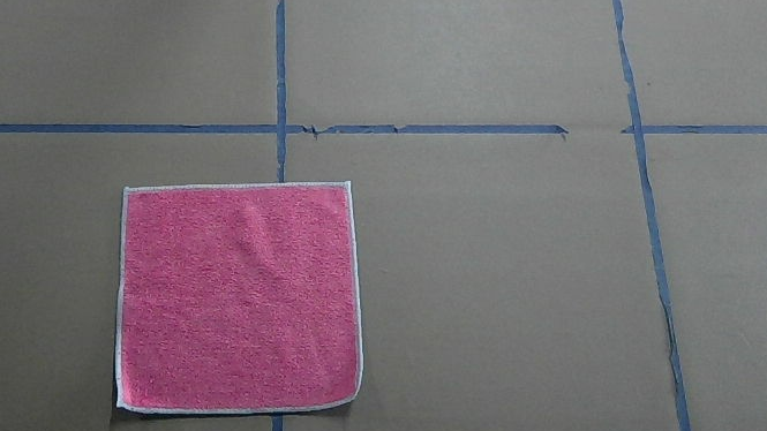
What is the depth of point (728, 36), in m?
0.94
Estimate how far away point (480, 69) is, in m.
0.93
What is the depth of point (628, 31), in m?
0.94
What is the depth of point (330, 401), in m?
0.79
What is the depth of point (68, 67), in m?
0.92
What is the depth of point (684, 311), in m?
0.83
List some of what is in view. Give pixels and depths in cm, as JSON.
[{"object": "pink towel with grey back", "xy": [232, 297], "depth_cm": 82.5}]
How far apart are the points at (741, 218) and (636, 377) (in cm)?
21.9
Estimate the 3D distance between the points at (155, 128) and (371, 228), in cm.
26.6
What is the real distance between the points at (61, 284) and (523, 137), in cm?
52.1
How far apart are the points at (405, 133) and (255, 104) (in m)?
0.17
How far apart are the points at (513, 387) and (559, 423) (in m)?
0.06
